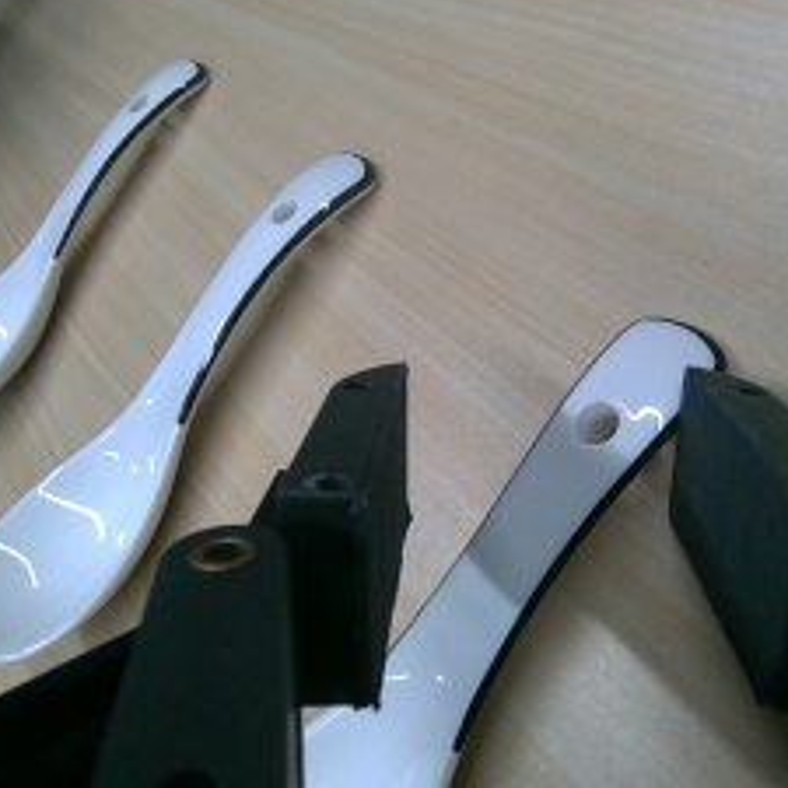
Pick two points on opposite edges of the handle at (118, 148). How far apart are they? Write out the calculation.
Real size ~ 7.3 cm
Endpoints: (31, 253), (190, 62)
Size in the image = sqrt((190 - 31)**2 + (253 - 62)**2) = 249 px
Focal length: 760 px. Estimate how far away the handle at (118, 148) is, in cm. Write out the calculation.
Depth = focal length * real size / size in the image = 760 * 7.3 / 249 = 22.3 cm
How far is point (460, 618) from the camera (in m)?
0.115
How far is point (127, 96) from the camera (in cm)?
24.6
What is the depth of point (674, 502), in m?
0.104
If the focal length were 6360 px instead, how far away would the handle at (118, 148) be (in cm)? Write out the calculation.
Depth = focal length * real size / size in the image = 6360 * 7.3 / 249 = 186.5 cm
